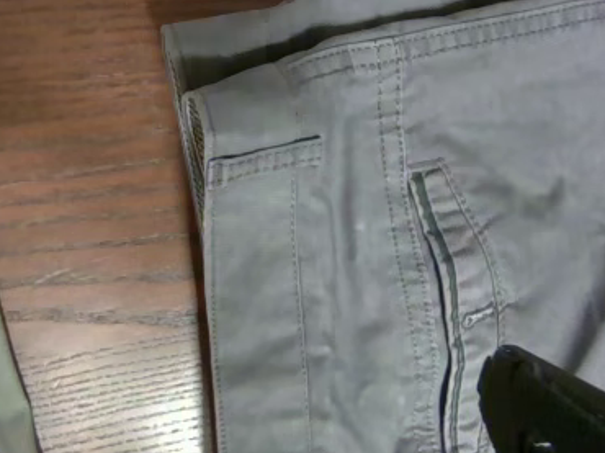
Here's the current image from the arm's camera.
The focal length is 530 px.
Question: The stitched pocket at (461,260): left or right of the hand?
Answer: For the stitched pocket at (461,260), it's right.

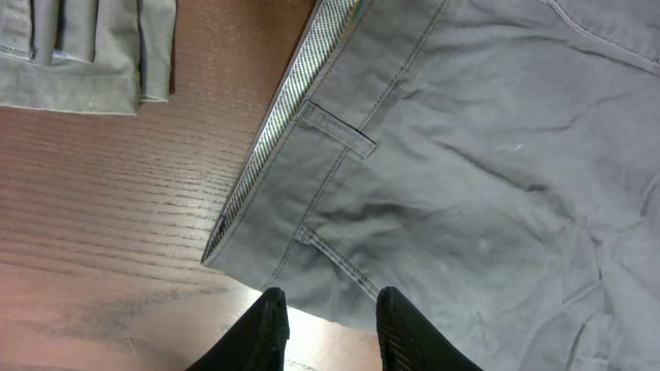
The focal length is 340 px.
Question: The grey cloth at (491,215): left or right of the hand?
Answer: For the grey cloth at (491,215), it's right.

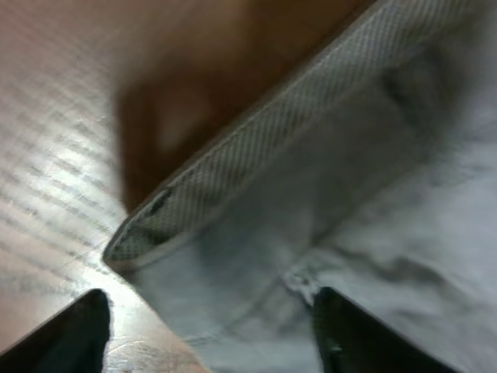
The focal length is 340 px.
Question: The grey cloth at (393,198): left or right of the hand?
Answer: For the grey cloth at (393,198), it's right.

